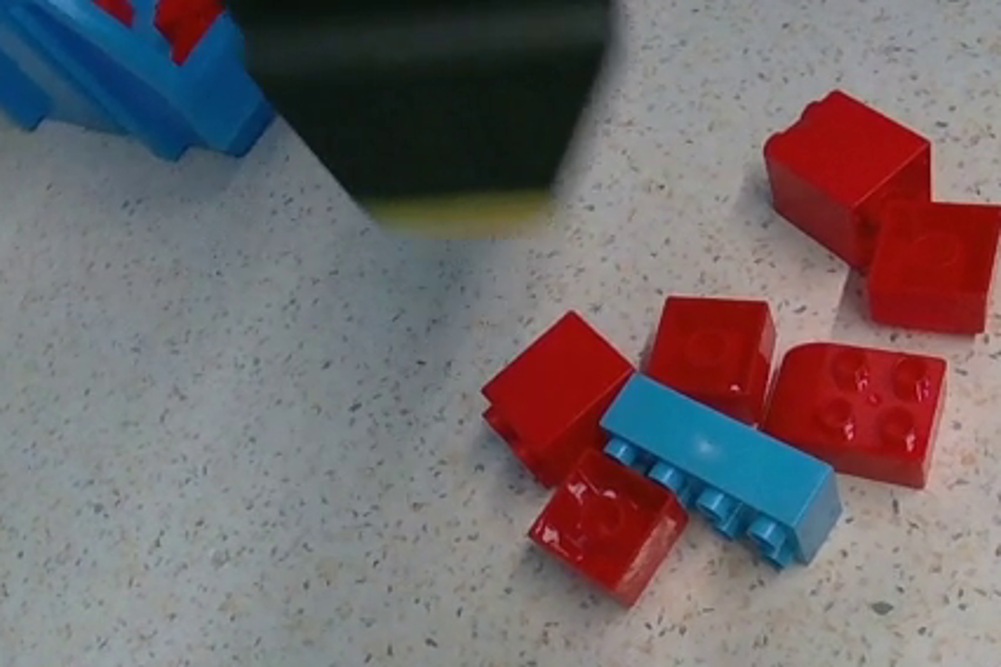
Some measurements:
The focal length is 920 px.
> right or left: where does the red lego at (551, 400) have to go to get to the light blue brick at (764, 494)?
Right.
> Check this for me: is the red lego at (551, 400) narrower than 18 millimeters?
No.
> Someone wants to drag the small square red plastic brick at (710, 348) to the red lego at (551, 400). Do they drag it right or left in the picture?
Left.
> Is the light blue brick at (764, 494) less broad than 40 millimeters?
Yes.
